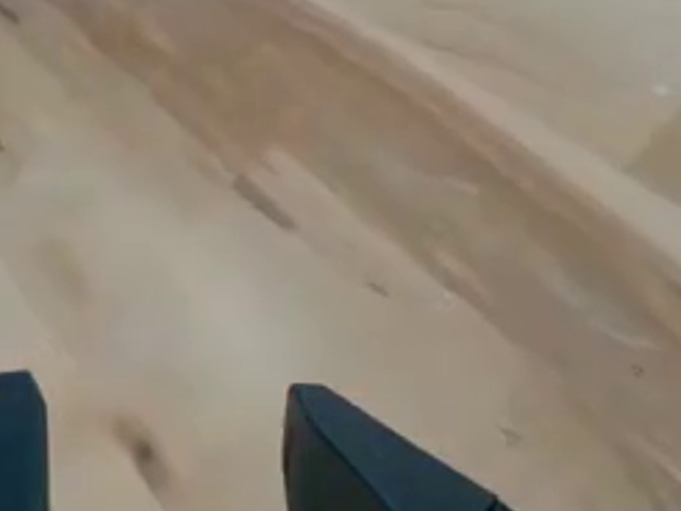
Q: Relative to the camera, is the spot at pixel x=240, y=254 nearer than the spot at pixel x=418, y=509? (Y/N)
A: N
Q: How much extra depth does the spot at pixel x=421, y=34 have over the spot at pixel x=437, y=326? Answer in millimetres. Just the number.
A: 40
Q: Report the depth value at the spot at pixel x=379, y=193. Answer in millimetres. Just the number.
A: 239
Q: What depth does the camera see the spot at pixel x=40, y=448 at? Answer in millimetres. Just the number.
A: 79
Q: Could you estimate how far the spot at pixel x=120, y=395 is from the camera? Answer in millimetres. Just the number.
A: 242
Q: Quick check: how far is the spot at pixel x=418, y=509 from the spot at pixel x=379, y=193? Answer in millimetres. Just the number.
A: 168
